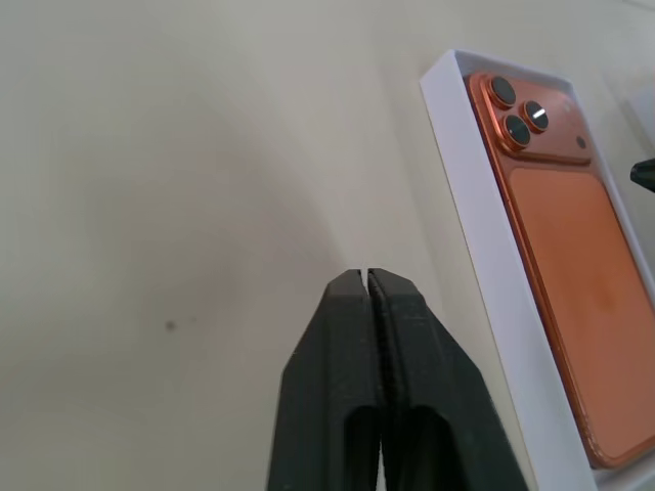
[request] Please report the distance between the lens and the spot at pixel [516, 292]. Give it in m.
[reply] approx. 0.152 meters
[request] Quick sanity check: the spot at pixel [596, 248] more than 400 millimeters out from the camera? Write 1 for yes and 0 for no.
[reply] 0
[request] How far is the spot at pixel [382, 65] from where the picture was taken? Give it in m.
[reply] approx. 0.185 meters
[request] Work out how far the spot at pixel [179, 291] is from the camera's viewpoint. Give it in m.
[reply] approx. 0.109 meters
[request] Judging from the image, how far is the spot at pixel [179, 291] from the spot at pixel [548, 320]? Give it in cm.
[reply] approx. 12.7 centimeters
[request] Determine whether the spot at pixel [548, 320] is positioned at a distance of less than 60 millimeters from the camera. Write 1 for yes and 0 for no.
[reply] 0
